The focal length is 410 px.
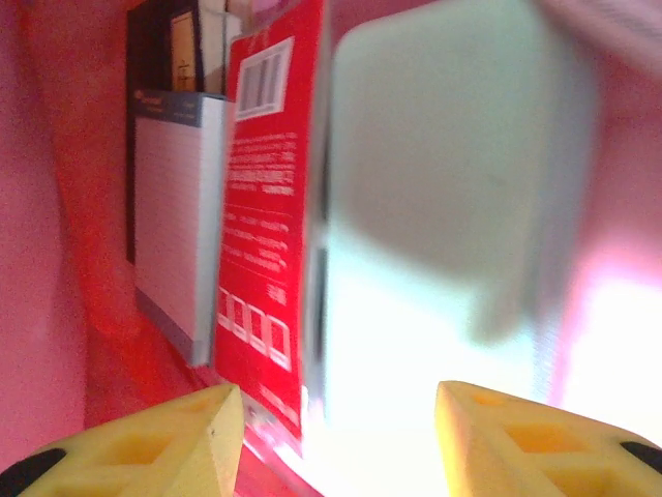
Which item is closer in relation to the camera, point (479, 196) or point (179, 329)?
point (479, 196)

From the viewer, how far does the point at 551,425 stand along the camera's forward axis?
0.070 meters

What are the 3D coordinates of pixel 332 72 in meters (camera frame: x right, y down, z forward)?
(0.000, -0.057, 0.131)

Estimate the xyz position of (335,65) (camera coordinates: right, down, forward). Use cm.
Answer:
(0.1, -5.8, 12.8)

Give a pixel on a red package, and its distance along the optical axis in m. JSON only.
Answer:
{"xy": [264, 228], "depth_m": 0.162}

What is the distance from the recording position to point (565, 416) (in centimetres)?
7.1

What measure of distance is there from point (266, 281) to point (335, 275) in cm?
3.7

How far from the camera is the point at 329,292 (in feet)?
0.467

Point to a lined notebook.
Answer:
(176,228)

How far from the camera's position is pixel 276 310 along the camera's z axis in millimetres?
159

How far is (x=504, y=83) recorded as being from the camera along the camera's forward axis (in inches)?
3.82

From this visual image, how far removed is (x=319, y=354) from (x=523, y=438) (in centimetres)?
9.0

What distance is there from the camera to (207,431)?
7.1 cm

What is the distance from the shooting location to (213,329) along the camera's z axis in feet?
0.704

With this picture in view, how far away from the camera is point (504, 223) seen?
0.336ft

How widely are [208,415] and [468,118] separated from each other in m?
0.091

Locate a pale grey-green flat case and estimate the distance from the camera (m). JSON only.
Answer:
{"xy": [445, 207], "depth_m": 0.110}

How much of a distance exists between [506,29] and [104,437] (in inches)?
4.68

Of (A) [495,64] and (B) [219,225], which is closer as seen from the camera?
(A) [495,64]

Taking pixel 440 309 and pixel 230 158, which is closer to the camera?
pixel 440 309
